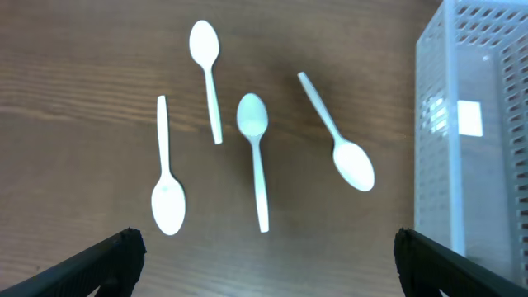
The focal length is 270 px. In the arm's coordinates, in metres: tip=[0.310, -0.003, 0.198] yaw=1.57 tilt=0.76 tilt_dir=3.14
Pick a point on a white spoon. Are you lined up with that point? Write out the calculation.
White spoon: at (167, 193)
Where the gripper would land if lowered straight down: (264, 236)
Error right in the image ≈ -0.111 m
Error up in the image ≈ 0.046 m
Image right, in the arm's axes = (cos(yaw), sin(yaw)) = (cos(1.57), sin(1.57)) = (0.001, 1.000)
Image up, in the arm's axes = (-sin(yaw), cos(yaw)) = (-1.000, 0.001)
Move = error right · image right + error up · image up = -0.111 · (0.001, 1.000) + 0.046 · (-1.000, 0.001) = (-0.046, -0.111) m
Goal = tip + move = (0.310, -0.003) + (-0.046, -0.111) = (0.264, -0.114) m
Length of the move = √((-0.046)² + (-0.111)²) = 0.120 m
Lined up (within 0.02 m)? 0.120 ≥ 0.02, so no
